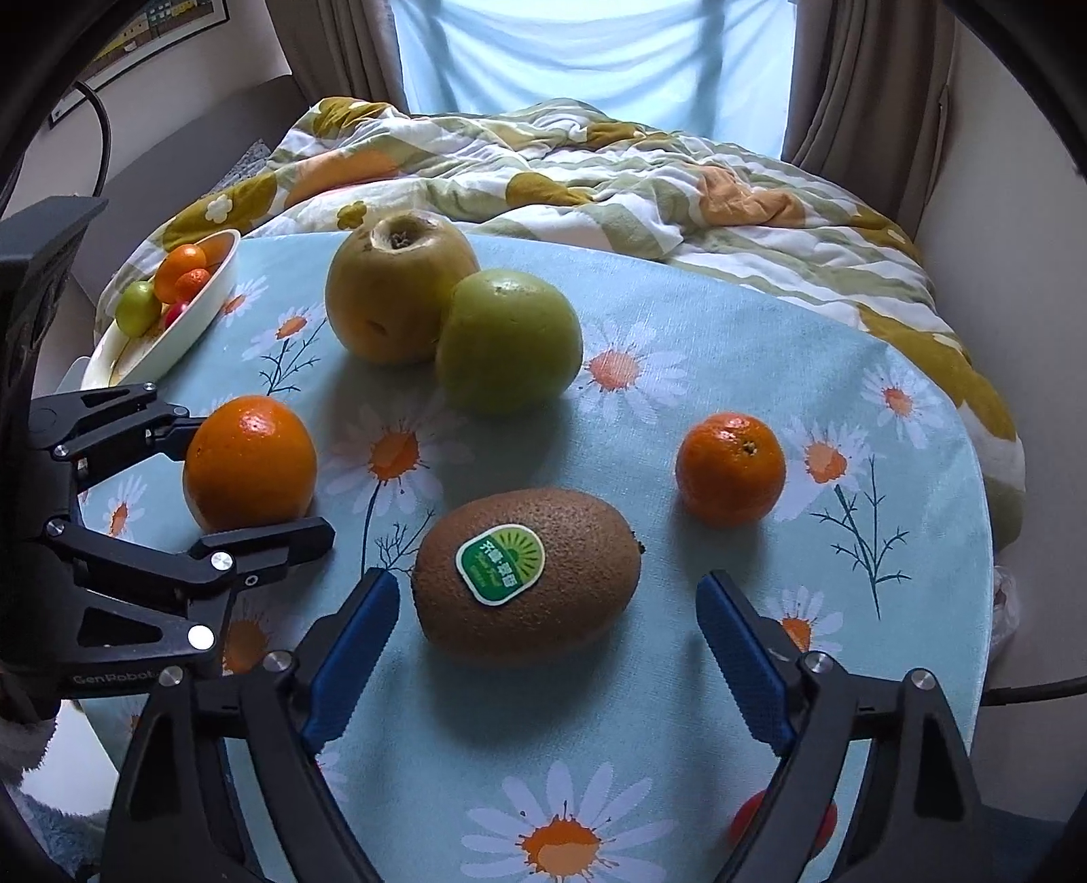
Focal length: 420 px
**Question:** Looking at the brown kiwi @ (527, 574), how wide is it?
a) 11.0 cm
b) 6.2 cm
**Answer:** b

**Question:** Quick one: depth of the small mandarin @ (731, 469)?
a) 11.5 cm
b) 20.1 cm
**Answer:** a

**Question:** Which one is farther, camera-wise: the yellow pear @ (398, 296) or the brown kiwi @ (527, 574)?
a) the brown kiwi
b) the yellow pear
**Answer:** b

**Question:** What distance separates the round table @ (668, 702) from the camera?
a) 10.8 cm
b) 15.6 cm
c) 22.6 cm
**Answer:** a

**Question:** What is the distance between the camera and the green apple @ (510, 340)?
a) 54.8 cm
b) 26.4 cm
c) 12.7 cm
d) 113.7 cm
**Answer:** c

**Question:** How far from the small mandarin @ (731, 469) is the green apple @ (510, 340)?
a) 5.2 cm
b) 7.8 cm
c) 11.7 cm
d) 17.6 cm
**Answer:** b

